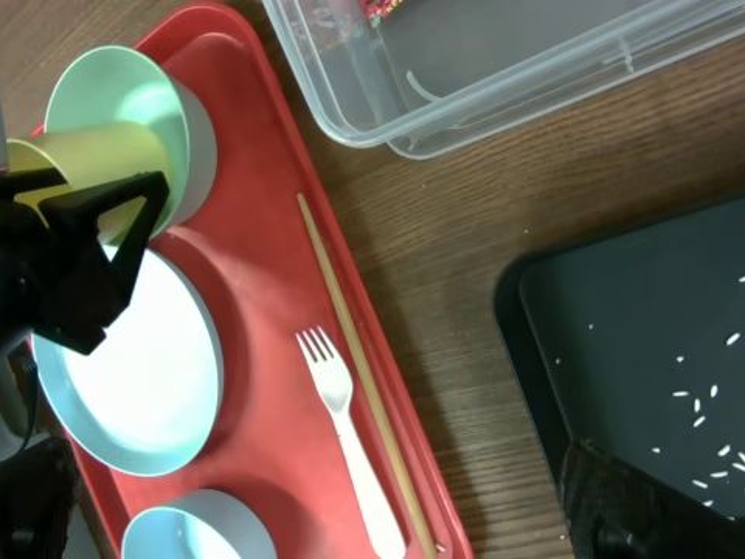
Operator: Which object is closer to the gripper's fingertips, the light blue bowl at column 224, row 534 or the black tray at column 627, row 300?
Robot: black tray
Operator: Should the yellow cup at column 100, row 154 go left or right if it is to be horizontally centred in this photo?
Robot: right
